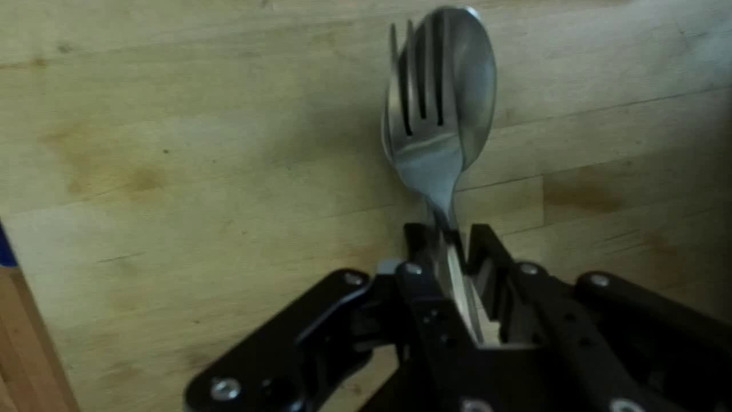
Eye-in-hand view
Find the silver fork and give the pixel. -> <430, 158>
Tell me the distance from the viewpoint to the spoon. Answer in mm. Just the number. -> 142
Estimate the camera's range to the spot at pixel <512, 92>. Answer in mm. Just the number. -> 166
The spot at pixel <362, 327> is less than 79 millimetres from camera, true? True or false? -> False
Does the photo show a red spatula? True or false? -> False
